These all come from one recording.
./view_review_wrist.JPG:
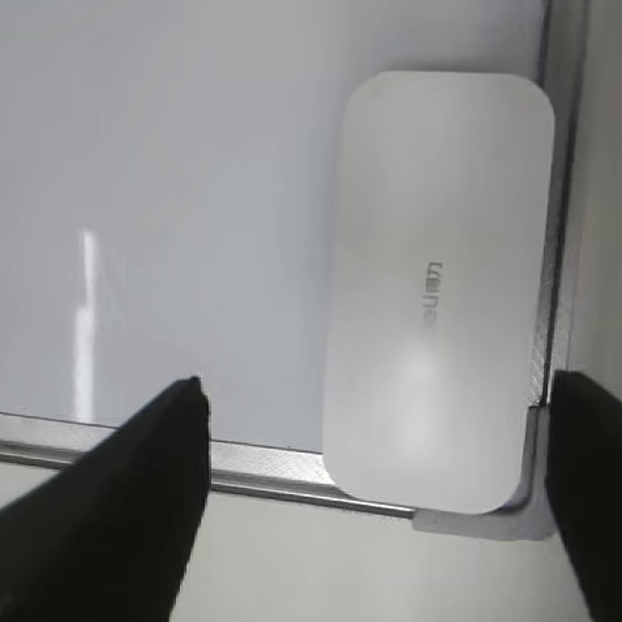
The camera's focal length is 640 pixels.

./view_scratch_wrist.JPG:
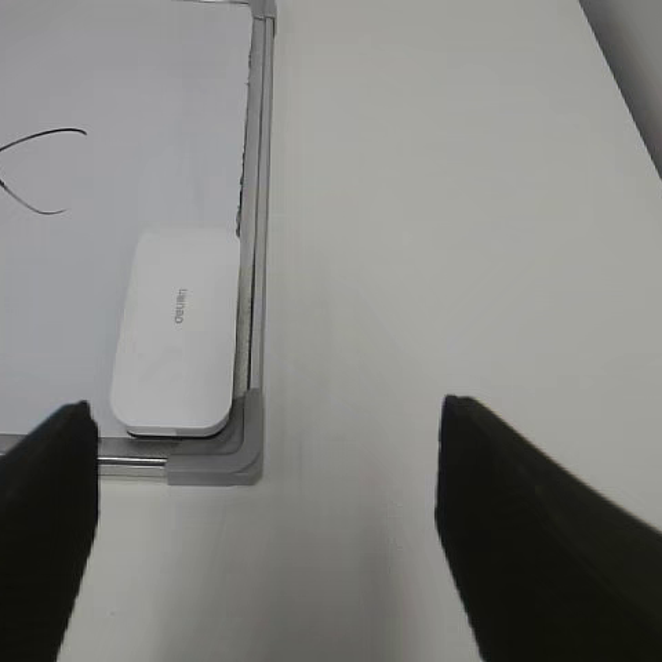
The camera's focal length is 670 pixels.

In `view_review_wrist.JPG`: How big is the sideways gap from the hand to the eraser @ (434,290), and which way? right: 2.0 cm
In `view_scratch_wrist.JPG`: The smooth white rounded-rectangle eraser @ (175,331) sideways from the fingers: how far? left: 4.5 cm
